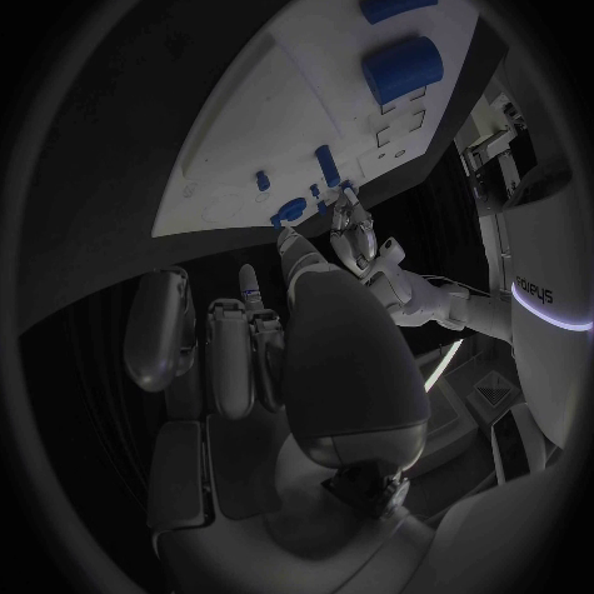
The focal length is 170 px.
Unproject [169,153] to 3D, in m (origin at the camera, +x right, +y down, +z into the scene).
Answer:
(-0.106, -0.097, 0.095)

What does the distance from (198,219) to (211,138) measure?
13.6 cm

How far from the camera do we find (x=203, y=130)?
0.285 feet

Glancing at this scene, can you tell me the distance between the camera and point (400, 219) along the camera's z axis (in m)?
1.181

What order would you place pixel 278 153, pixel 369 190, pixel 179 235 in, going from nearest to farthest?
pixel 278 153 → pixel 179 235 → pixel 369 190

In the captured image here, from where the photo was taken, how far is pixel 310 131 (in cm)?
12.8

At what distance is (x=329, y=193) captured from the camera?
339mm

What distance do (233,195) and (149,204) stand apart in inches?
4.14

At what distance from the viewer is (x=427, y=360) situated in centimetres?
132.7

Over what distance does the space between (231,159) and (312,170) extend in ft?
0.430

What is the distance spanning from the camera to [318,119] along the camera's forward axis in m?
0.116

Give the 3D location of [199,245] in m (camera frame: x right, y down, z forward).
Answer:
(-0.190, -0.080, 0.288)

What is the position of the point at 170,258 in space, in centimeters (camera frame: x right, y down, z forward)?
(-23.8, -5.9, 25.9)

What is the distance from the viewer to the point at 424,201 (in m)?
1.078

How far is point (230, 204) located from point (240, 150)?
0.352ft

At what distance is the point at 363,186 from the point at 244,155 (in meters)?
0.371

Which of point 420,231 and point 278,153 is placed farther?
point 420,231

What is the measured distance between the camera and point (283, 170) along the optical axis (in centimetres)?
17.2

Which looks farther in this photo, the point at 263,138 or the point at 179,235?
the point at 179,235

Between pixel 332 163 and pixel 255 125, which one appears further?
pixel 332 163

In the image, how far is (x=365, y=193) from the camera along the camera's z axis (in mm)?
451

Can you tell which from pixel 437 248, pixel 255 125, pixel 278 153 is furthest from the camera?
pixel 437 248

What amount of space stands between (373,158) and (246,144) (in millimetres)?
228
